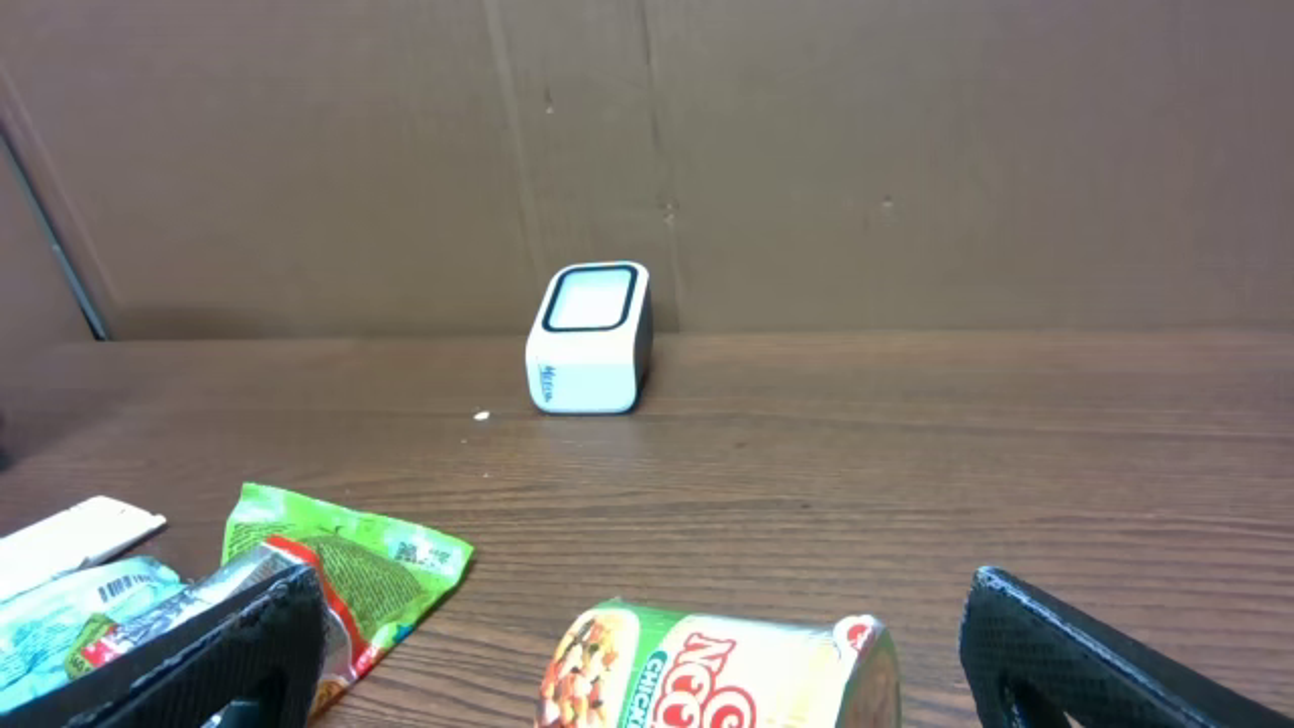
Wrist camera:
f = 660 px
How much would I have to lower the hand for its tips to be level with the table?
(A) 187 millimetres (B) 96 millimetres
(A)
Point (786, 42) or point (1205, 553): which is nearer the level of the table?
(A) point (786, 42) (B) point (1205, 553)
(B)
